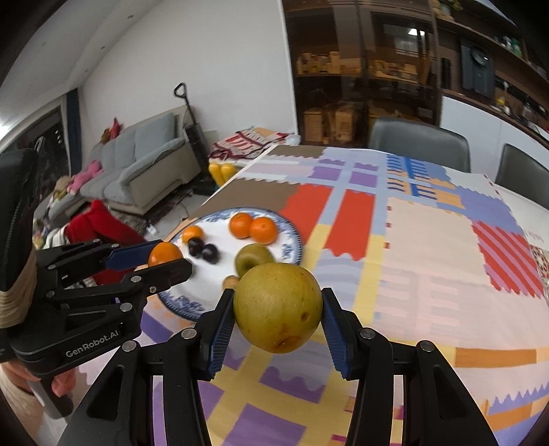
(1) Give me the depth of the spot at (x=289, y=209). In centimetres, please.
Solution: Close to 37.3 cm.
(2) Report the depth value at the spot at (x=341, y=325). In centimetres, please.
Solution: 8.2 cm.
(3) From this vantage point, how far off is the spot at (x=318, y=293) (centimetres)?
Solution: The spot at (x=318, y=293) sits about 10.2 cm away.
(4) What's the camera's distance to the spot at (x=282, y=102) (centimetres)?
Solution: Its depth is about 139.2 cm.
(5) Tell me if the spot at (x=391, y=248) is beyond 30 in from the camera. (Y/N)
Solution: N
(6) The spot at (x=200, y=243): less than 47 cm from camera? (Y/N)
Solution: Y
